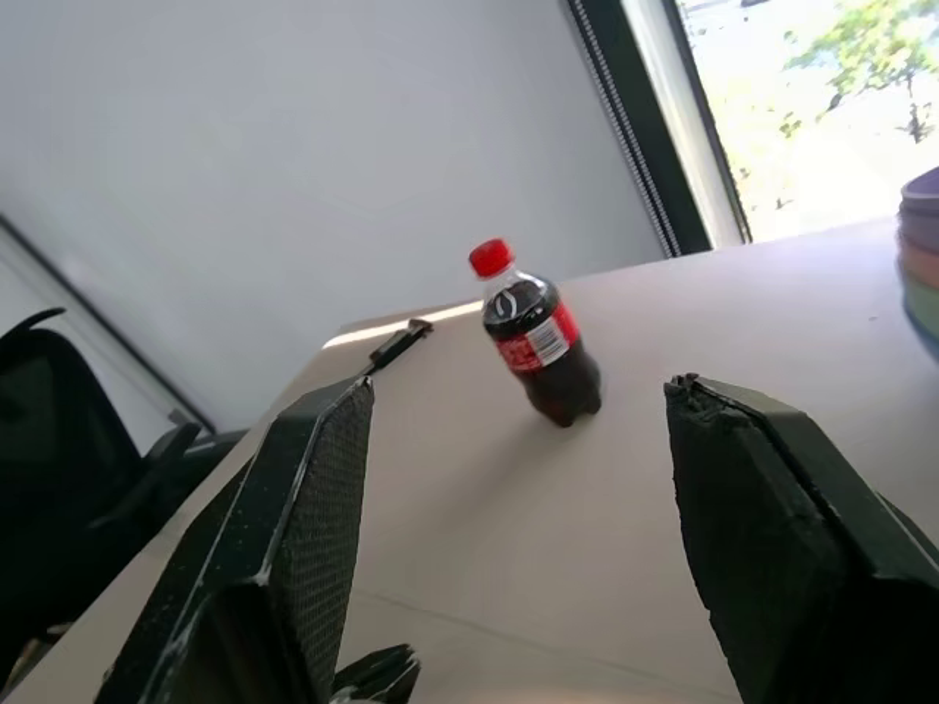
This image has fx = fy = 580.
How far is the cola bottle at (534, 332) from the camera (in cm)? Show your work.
Real size ≈ 14.5 cm
Opposite edges: (484, 243), (580, 414)
Apparent size = √((580 − 484)² + (414 − 243)²) = 196 px
Depth = focal length × real size / apparent size = 580 × 14.5 / 196 = 42.9 cm
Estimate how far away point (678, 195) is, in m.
0.746
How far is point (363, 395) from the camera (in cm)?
9.6
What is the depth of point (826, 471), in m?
0.066
